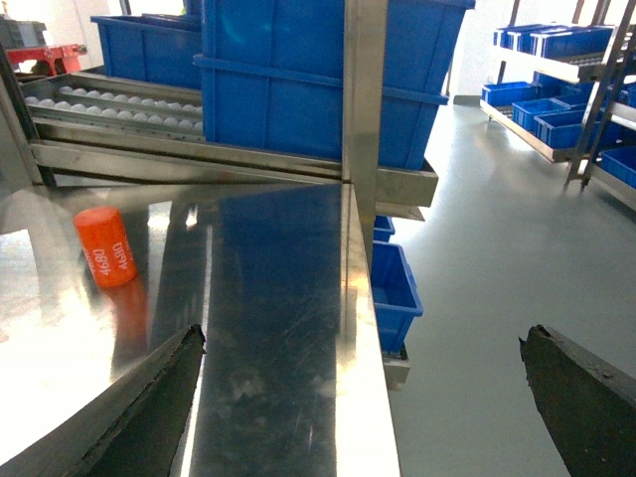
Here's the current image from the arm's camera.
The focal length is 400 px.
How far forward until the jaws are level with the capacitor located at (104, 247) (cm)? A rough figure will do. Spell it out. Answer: thirty centimetres
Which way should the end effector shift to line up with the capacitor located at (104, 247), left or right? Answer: left
